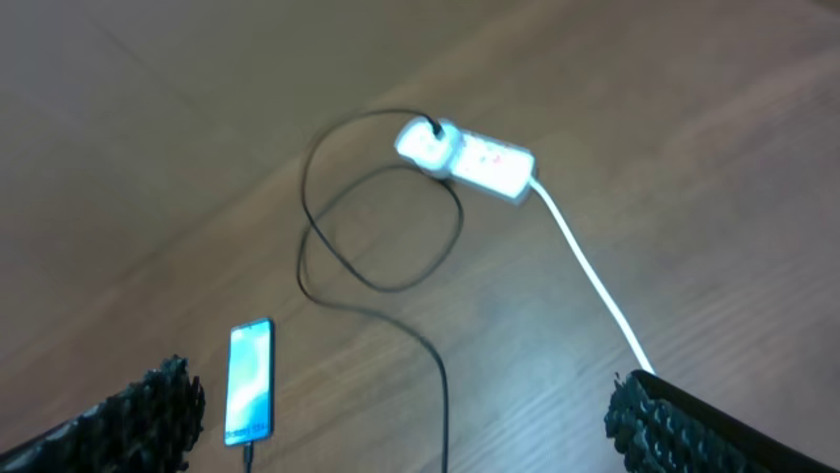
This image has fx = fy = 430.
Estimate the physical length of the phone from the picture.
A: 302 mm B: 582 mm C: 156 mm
C
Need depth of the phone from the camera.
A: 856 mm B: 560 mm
B
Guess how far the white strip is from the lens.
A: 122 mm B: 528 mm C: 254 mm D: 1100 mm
B
